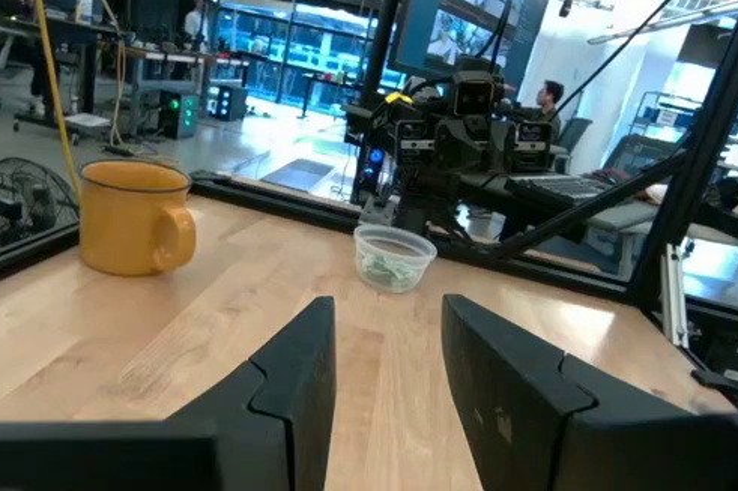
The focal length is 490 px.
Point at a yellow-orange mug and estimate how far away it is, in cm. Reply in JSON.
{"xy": [134, 216], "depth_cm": 46.8}
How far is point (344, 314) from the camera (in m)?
0.517
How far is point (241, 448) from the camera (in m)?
0.040
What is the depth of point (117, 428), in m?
0.035
